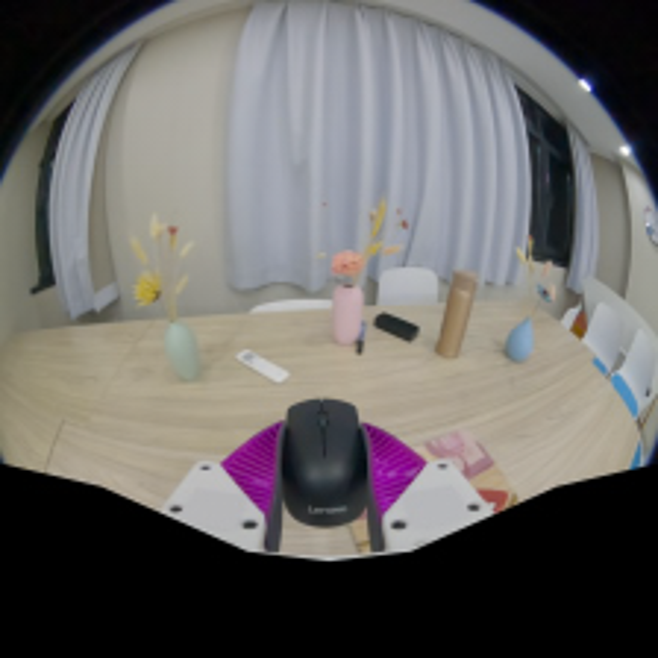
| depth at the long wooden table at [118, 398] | 408 millimetres |
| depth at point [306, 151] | 810 millimetres |
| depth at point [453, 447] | 360 millimetres |
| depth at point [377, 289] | 1172 millimetres |
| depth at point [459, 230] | 1100 millimetres |
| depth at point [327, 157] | 853 millimetres |
